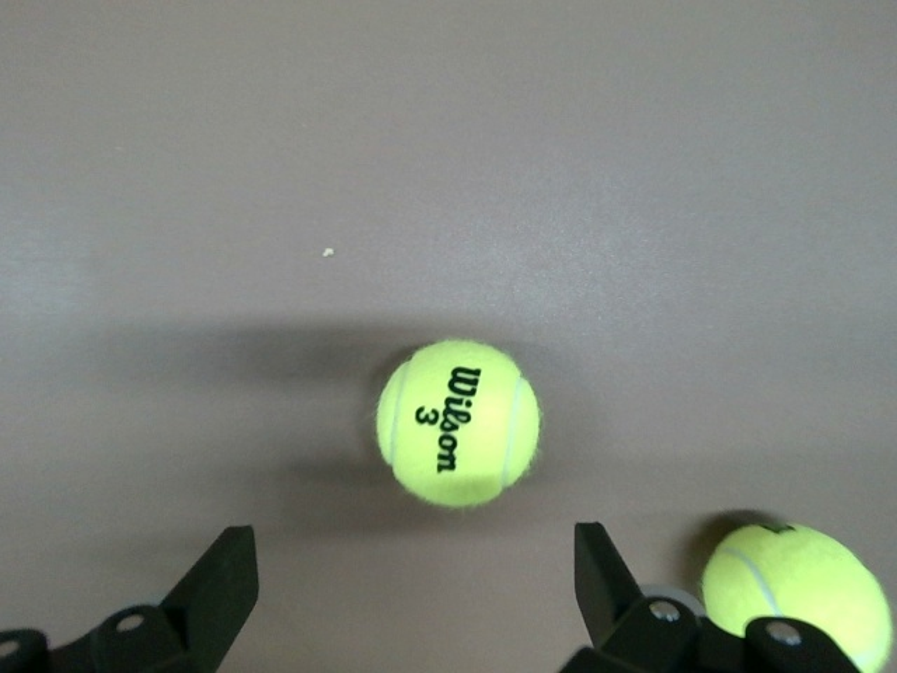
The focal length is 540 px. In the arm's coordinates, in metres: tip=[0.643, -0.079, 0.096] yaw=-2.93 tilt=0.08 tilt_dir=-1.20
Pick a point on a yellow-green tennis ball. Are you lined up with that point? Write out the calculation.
Yellow-green tennis ball: pixel (777, 571)
Where the gripper would land: (426, 481)
Gap right in the image ≈ 0.146 m
Gap up in the image ≈ -0.043 m
Image right, in the arm's axes = (cos(yaw), sin(yaw)) = (cos(-2.93), sin(-2.93)) = (-0.978, -0.210)
Image up, in the arm's axes = (-sin(yaw), cos(yaw)) = (0.210, -0.978)
Move = gap right · image right + gap up · image up = 0.146 · (-0.978, -0.210) + (-0.043) · (0.210, -0.978) = (-0.152, 0.011) m
Goal = tip + move = (0.643, -0.079) + (-0.152, 0.011) = (0.491, -0.068) m
Length of the move = √((-0.152)² + 0.011²) = 0.152 m
Lined up (within 0.02 m)? 0.152 ≥ 0.02, so no
